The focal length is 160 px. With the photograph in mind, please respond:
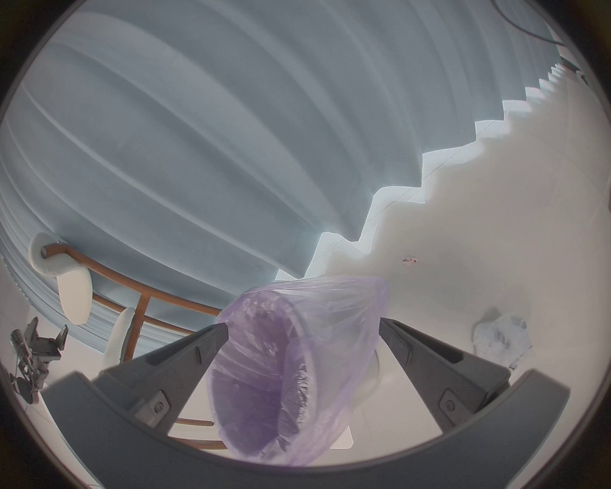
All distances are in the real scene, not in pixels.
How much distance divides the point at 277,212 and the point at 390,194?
32.8cm

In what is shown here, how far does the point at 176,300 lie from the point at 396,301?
60.9 centimetres

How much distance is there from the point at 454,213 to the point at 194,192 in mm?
566

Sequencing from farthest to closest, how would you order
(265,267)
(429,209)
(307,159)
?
(265,267) > (429,209) > (307,159)

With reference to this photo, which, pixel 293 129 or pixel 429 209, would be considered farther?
pixel 429 209

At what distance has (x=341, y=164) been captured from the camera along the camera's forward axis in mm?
344

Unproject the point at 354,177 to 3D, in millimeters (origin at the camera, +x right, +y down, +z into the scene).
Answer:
(124, -166, 379)

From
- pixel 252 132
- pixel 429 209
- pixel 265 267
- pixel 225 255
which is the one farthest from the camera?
pixel 265 267

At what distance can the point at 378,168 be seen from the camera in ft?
1.247

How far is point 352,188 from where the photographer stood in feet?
1.241

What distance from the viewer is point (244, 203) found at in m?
0.350

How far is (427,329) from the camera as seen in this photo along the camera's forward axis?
242 millimetres

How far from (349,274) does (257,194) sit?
30.5 cm

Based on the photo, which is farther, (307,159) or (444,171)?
(444,171)

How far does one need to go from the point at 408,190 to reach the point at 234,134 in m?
0.451

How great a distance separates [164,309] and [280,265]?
569 millimetres

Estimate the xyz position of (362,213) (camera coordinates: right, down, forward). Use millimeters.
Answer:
(153, -81, 416)

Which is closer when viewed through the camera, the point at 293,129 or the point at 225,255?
the point at 293,129

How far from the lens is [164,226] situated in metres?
0.340

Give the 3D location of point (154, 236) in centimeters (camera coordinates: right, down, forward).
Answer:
(-38.2, -2.1, 32.7)

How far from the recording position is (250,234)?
0.372m

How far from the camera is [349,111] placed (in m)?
0.272

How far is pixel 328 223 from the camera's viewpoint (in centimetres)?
41.5
